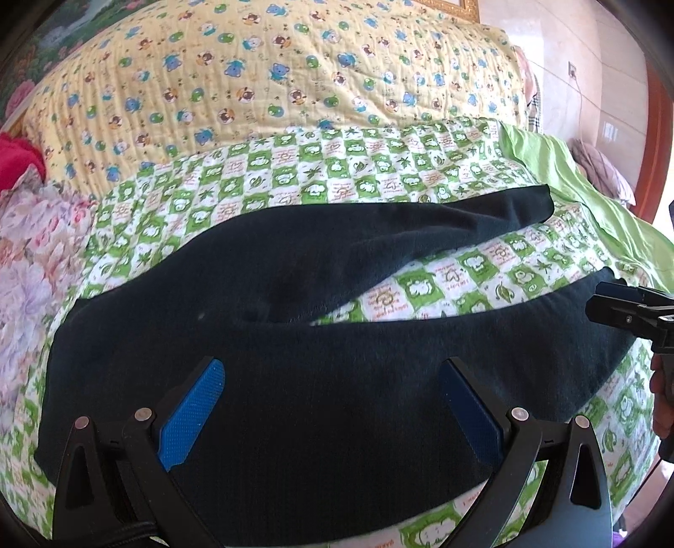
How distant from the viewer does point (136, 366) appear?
167 millimetres

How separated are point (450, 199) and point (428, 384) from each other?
0.967ft

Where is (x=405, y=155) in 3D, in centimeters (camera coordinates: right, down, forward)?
(12.8, -22.0, 39.9)

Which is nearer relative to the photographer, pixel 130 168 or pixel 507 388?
pixel 507 388

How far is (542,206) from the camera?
278mm

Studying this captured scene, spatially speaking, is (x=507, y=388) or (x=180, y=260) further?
(x=180, y=260)

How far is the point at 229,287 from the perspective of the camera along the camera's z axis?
219 millimetres

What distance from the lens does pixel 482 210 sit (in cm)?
28.2

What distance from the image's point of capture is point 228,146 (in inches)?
15.11

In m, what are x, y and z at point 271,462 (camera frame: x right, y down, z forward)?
(-0.037, 0.110, 0.129)

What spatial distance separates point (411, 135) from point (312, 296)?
395 mm

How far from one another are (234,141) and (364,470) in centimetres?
49.7

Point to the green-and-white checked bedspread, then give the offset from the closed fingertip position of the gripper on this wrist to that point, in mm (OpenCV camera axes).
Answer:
[337,168], offset (10, -208, 238)

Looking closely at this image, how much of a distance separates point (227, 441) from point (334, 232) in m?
0.211

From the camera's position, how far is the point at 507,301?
0.211 m

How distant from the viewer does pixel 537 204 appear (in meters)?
0.277

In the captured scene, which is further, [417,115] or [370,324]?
[417,115]

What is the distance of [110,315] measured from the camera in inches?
7.28
